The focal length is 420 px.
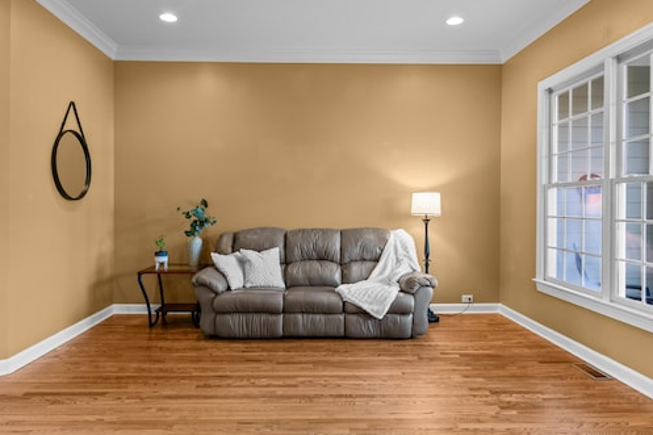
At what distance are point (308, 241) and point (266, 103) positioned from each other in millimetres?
1683

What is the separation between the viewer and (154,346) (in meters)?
3.74

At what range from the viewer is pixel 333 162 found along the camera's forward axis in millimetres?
4904

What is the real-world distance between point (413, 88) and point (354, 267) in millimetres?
2193

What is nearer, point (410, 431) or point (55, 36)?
point (410, 431)

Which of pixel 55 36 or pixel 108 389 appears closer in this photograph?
pixel 108 389

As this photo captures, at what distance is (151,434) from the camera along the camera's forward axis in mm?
2295

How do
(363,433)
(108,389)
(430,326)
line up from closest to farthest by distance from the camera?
(363,433) → (108,389) → (430,326)

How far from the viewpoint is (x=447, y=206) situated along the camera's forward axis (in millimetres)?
4958

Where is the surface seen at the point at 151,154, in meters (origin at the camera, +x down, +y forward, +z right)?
(-0.74, 4.78, -2.03)

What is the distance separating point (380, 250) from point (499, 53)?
266cm

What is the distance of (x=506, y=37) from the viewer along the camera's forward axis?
14.5 ft

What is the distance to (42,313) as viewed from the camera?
3.49m

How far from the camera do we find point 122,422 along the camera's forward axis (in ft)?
7.90

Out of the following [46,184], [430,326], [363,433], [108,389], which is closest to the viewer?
[363,433]

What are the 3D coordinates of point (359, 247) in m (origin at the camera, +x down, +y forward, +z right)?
(0.33, 4.64, 0.36)

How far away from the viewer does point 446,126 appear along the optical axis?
492 centimetres

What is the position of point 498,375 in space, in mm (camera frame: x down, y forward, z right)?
(1154, 3171, 1262)

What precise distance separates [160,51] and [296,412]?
162 inches

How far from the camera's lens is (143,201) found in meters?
4.79

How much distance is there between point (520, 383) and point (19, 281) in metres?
3.78

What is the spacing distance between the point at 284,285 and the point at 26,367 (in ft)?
7.44
